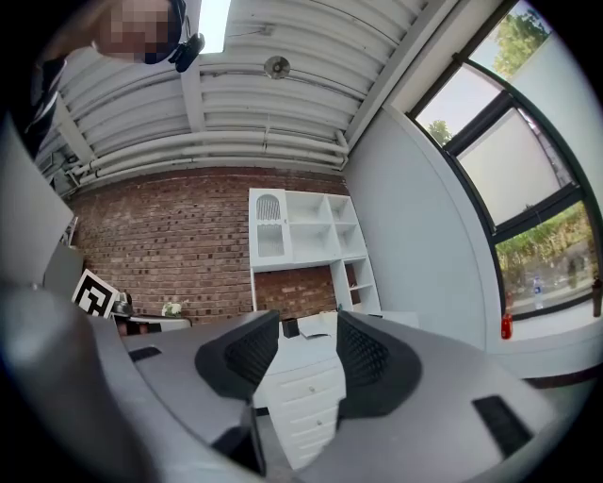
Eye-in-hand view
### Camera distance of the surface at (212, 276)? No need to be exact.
1.1 metres

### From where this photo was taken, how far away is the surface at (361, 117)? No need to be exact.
1.3 metres

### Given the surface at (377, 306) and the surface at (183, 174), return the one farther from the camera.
the surface at (183, 174)

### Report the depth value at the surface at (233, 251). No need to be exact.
1.2 metres

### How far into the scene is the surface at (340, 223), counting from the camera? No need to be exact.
1.2 metres

